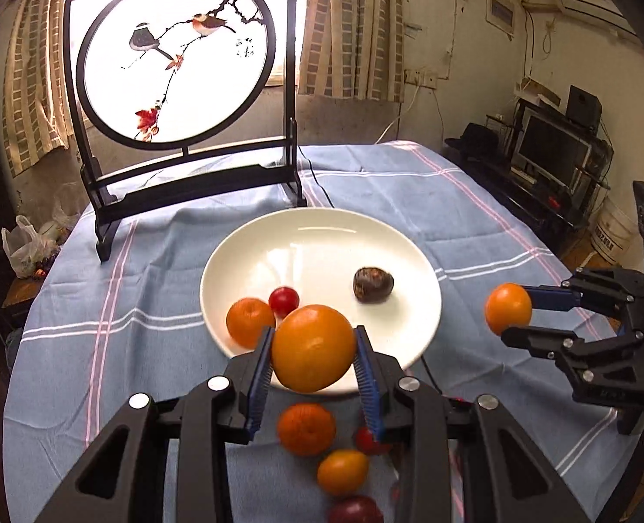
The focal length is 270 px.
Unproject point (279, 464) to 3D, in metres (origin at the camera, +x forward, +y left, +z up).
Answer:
(0.162, 0.031, -0.158)

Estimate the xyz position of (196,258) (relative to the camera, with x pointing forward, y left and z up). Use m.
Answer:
(0.332, 0.169, 0.004)

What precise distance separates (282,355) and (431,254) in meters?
0.318

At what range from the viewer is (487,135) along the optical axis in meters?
0.989

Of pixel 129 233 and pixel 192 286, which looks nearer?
pixel 192 286

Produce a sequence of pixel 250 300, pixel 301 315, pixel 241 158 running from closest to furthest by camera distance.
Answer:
1. pixel 301 315
2. pixel 250 300
3. pixel 241 158

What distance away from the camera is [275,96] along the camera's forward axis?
0.914m

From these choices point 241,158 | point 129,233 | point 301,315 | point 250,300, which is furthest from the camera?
point 241,158

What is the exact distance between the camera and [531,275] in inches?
13.18

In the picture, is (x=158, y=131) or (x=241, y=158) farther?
(x=241, y=158)

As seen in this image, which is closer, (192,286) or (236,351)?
(236,351)

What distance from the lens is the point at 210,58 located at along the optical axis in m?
0.272

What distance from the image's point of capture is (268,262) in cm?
32.2

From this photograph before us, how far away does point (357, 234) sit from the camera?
35.9 cm

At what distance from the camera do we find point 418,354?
0.208 m

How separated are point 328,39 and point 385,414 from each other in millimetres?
1032

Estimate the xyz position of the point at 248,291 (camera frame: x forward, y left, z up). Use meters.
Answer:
(0.287, 0.082, -0.033)

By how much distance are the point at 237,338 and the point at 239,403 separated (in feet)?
0.509

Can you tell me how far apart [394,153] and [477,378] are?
596mm

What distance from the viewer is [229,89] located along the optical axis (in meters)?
0.317

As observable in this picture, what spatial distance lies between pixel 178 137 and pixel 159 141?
0.030 metres

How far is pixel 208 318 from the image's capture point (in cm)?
22.2

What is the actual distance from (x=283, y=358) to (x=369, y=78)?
40.88 inches
